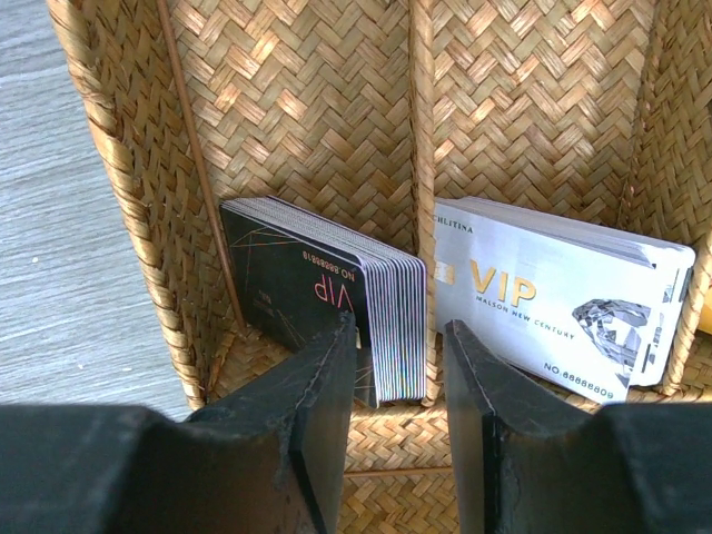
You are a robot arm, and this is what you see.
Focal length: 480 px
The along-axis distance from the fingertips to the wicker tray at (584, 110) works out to 0.08 meters.
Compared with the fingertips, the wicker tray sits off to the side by 0.07 meters right.
